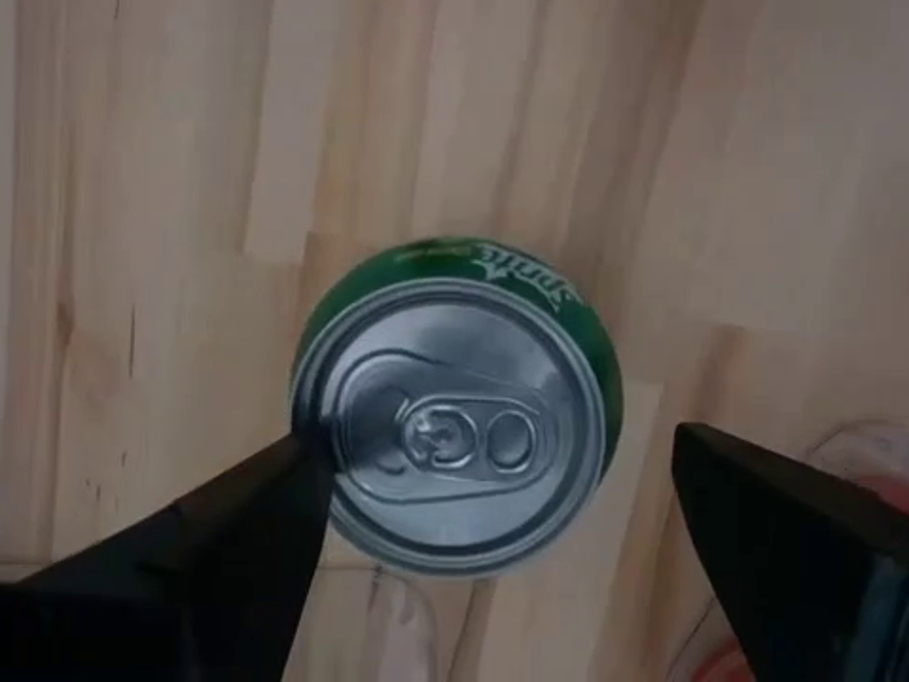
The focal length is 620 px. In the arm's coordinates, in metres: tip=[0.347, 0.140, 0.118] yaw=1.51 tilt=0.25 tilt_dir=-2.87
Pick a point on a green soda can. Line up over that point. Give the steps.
Green soda can: at (455, 421)
Spot straight below the gripper: (496, 453)
Error right in the image ≈ -0.007 m
Error up in the image ≈ 0.008 m
Image right, in the arm's axes = (cos(yaw), sin(yaw)) = (cos(1.51), sin(1.51)) = (0.061, 0.998)
Image up, in the arm's axes = (-sin(yaw), cos(yaw)) = (-0.998, 0.061)
Move = error right * image right + error up * image up = -0.007 * (0.061, 0.998) + 0.008 * (-0.998, 0.061) = (-0.008, -0.006) m
Target = tip + move = (0.347, 0.140) + (-0.008, -0.006) = (0.339, 0.134) m
Length of the move = sqrt((-0.008)^2 + (-0.006)^2) = 0.010 m
Lined up before the move (within 0.02 m)? 0.010 < 0.02, so yes
